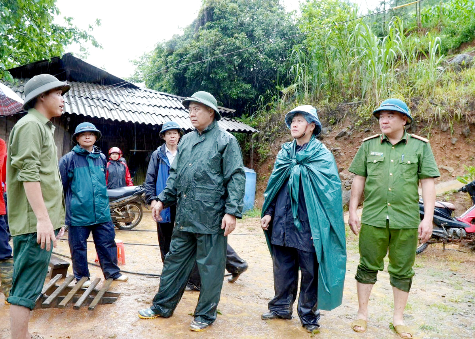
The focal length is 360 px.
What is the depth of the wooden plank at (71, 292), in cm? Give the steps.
Edges: (86, 276), (59, 307)
Actual size ≈ 37.5 cm
Apparent size = √((86 − 59)² + (307 − 276)²) = 41 px
Depth = focal length × actual size ÷ apparent size = 360 × 37.5 ÷ 41 = 329.3 cm
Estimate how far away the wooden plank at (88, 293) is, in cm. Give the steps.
Edges: (99, 277), (75, 308)
Actual size ≈ 35.9 cm
Apparent size = √((99 − 75)² + (308 − 277)²) = 39 px
Depth = focal length × actual size ÷ apparent size = 360 × 35.9 ÷ 39 = 331.4 cm
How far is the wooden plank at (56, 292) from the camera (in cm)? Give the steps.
Edges: (73, 275), (44, 305)
Actual size ≈ 38.3 cm
Apparent size = √((73 − 44)² + (305 − 275)²) = 42 px
Depth = focal length × actual size ÷ apparent size = 360 × 38.3 ÷ 42 = 328.3 cm
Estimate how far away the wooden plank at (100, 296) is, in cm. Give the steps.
Edges: (111, 278), (90, 310)
Actual size ≈ 35.1 cm
Apparent size = √((111 − 90)² + (310 − 278)²) = 38 px
Depth = focal length × actual size ÷ apparent size = 360 × 35.1 ÷ 38 = 332.5 cm
